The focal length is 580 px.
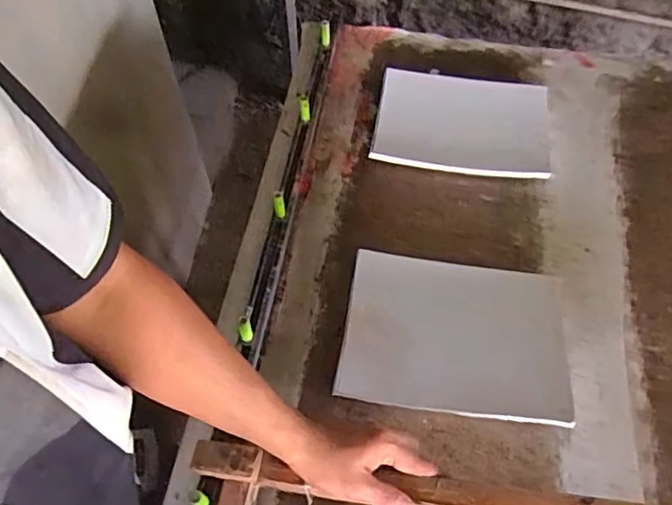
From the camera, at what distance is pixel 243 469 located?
579 mm

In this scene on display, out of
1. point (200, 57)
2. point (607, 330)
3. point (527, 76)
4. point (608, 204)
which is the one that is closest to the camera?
point (607, 330)

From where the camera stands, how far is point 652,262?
0.779 m

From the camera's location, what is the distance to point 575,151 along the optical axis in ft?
2.849

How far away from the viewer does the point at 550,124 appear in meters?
0.898

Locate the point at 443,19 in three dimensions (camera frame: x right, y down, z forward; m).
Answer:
(0.316, -0.683, 1.696)

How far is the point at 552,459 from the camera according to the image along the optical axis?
644mm

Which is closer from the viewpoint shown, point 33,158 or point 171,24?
point 33,158

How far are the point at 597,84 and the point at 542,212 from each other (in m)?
0.297

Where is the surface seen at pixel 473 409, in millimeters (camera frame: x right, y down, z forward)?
(157, 179, 660)

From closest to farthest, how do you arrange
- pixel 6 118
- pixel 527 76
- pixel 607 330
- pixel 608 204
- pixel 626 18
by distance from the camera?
pixel 6 118 → pixel 607 330 → pixel 608 204 → pixel 527 76 → pixel 626 18

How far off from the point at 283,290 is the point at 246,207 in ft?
3.678

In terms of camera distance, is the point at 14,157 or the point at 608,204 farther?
the point at 608,204

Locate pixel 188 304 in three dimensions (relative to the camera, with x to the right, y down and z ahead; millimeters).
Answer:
(-129, 45, 507)

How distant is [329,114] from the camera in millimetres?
930

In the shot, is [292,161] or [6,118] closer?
[6,118]

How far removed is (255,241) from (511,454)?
0.407m

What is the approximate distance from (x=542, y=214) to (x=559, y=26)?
1104mm

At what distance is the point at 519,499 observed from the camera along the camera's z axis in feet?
1.824

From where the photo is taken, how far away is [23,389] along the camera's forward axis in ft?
1.061

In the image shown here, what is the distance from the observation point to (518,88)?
93.1cm

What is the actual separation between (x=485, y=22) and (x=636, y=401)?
132.0 cm

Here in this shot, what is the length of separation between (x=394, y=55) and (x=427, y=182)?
301 millimetres
